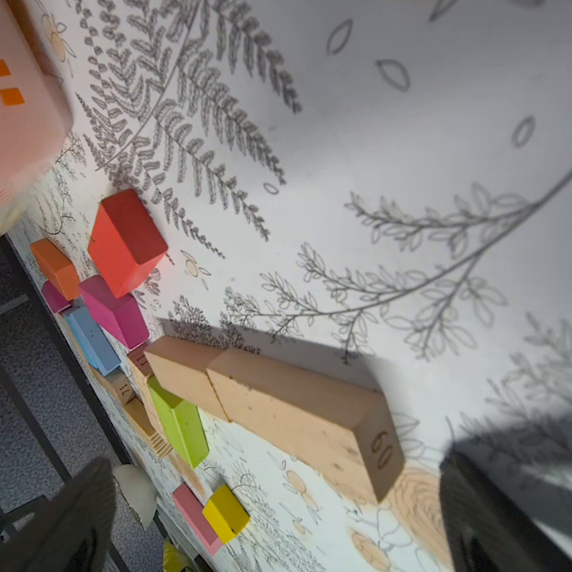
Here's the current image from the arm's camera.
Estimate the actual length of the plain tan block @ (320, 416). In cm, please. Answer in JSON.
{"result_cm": 7.5}
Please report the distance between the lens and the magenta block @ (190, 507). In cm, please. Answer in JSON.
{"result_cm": 37.3}
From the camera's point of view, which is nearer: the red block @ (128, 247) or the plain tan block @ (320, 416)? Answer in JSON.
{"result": "plain tan block"}
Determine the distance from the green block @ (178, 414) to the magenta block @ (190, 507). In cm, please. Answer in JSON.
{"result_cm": 19.9}
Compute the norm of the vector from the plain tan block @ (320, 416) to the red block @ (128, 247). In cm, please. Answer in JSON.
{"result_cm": 9.9}
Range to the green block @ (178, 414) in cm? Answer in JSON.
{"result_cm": 23.1}
